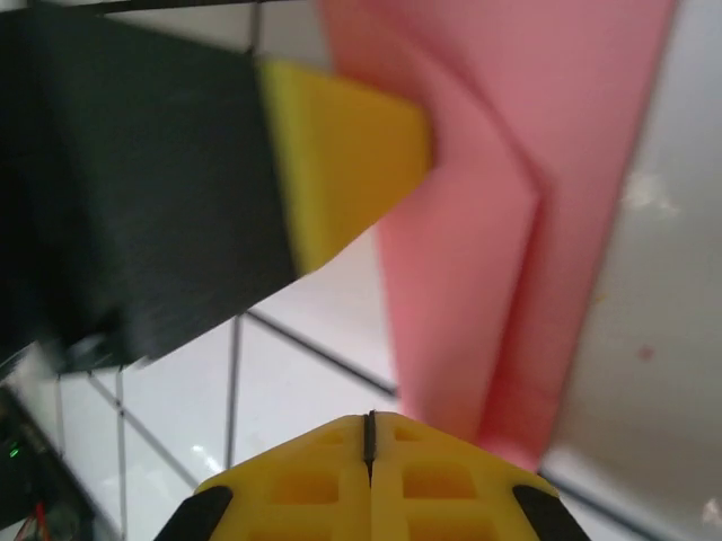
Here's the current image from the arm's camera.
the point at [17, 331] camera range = 81 millimetres
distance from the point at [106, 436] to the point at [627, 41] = 314 millimetres
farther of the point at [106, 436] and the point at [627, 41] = The point at [106, 436]
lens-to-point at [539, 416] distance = 97 millimetres
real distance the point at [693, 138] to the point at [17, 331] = 123 millimetres
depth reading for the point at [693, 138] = 73 millimetres
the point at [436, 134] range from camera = 102 millimetres
